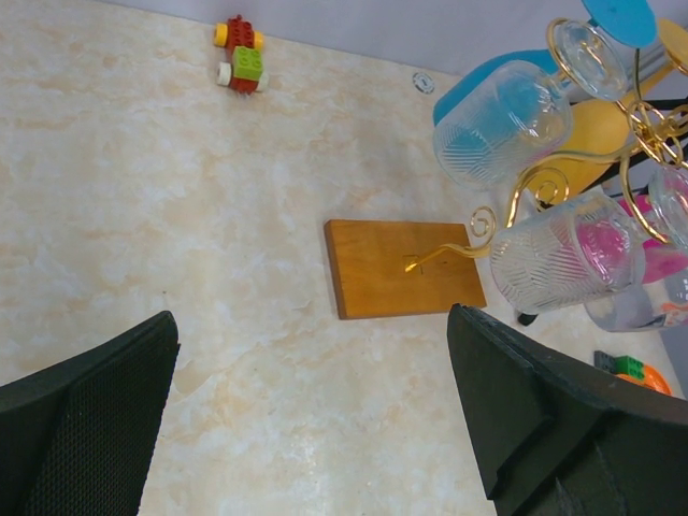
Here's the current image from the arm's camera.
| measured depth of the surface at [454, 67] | 31.5 in. |
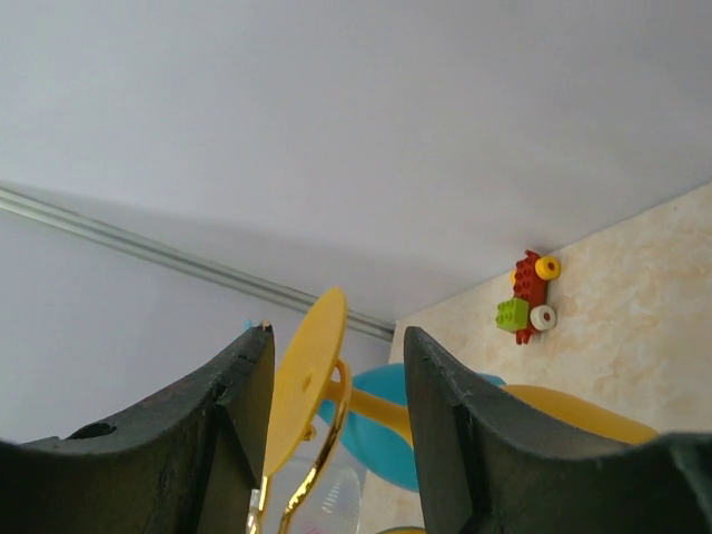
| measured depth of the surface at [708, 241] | 16.3 in. |
